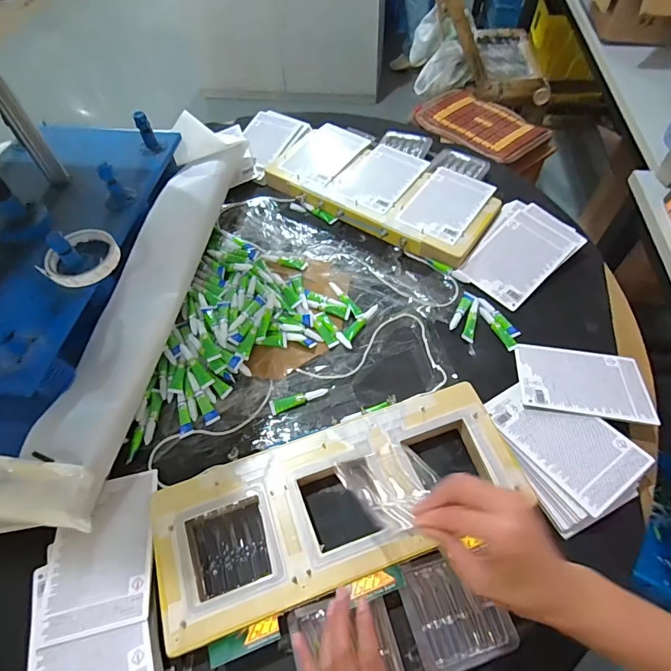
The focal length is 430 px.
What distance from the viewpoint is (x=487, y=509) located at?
319 millimetres

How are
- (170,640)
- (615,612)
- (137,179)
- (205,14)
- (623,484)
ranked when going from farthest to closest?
1. (205,14)
2. (137,179)
3. (623,484)
4. (170,640)
5. (615,612)

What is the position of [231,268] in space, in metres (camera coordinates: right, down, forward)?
(-0.174, -0.113, 0.712)

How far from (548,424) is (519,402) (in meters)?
0.043

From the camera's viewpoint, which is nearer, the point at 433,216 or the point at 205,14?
the point at 433,216

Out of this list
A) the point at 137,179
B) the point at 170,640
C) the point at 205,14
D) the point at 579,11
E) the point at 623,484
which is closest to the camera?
the point at 170,640

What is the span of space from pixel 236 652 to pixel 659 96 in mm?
1345

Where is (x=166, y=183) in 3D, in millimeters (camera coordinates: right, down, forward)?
(-272, -245, 686)

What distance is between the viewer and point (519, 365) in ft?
2.005

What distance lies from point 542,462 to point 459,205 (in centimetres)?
44.9

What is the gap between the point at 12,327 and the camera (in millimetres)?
497

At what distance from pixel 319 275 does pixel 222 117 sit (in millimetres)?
2274

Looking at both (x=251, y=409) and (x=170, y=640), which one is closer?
(x=170, y=640)

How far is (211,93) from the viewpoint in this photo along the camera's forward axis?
247.7 centimetres

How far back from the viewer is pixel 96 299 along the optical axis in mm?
566

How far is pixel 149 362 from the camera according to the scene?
593 millimetres

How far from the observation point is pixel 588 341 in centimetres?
64.0

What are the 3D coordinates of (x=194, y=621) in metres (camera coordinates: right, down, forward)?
(-0.145, 0.295, 0.438)

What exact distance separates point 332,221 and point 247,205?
0.567ft

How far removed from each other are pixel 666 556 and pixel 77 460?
57.62 inches

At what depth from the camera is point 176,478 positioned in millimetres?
546

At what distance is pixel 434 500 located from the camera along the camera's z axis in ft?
1.130

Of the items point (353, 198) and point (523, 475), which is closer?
point (523, 475)
